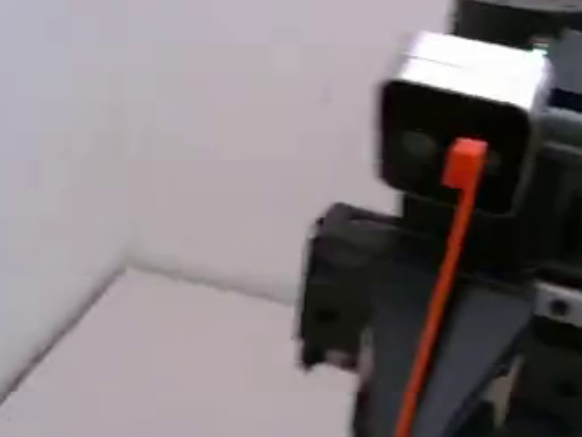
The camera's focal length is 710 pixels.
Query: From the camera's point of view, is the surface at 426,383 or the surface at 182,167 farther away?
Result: The surface at 182,167
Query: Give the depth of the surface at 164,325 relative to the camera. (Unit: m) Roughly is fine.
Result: 0.98 m
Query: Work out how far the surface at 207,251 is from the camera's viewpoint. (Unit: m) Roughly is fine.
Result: 1.07 m
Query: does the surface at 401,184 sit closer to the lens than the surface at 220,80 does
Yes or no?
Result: Yes
